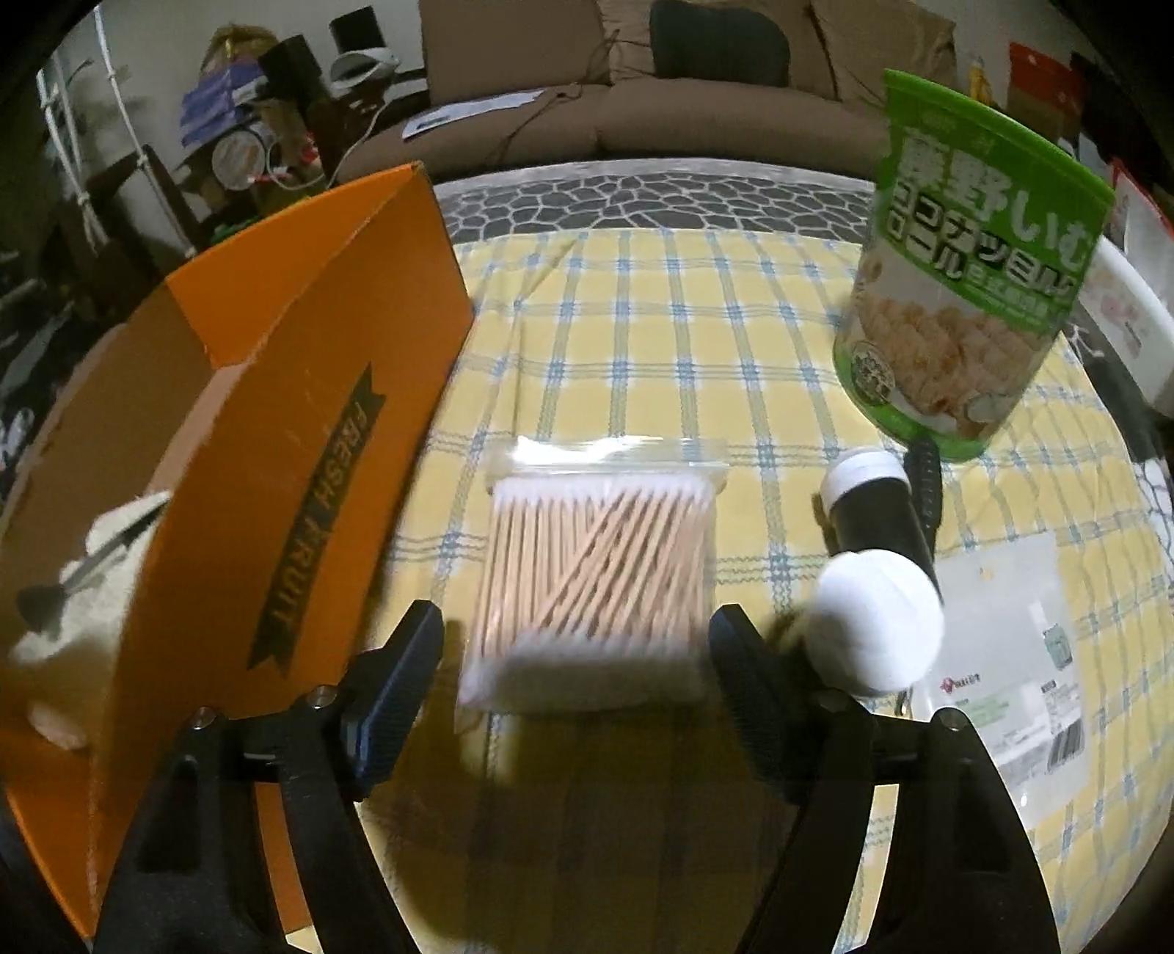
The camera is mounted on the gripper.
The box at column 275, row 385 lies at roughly 91 mm from the camera.
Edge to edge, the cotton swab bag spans 66 mm.
